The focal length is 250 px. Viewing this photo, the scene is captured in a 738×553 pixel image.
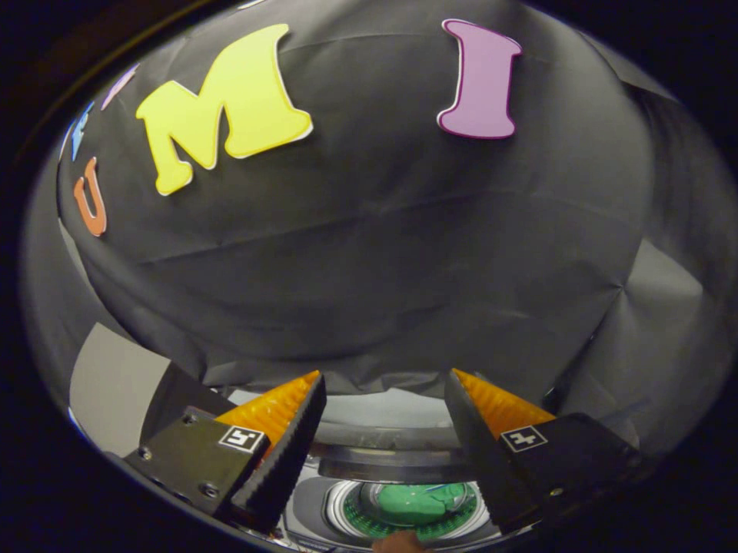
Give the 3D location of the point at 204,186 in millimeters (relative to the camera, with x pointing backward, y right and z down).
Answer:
(-347, -304, -188)

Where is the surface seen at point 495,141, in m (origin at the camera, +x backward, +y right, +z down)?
(-0.291, 0.190, -0.243)

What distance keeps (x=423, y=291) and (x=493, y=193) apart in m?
0.268

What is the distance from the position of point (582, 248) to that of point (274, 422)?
1.680 feet

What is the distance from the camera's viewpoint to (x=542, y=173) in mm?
287

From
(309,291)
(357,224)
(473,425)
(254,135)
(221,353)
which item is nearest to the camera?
(473,425)

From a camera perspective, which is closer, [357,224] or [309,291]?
[357,224]

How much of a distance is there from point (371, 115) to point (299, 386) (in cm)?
36.0

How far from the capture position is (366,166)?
330 mm

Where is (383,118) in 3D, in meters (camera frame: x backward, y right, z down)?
(-0.275, 0.015, -0.252)

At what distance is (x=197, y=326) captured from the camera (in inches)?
28.23

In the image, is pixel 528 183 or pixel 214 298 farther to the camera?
pixel 214 298

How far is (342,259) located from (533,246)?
0.364 metres

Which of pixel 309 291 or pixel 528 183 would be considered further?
pixel 309 291

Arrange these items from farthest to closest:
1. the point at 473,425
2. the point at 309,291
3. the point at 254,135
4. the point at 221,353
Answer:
the point at 221,353 → the point at 309,291 → the point at 254,135 → the point at 473,425

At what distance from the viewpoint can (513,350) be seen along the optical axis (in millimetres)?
555

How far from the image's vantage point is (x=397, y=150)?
12.31 inches

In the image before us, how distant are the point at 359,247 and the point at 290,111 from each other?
29.4 cm

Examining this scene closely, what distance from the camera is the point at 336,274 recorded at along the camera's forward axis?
493mm

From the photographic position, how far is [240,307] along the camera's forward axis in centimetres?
60.7

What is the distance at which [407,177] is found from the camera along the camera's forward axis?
0.345m

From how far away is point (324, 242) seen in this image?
43.8cm
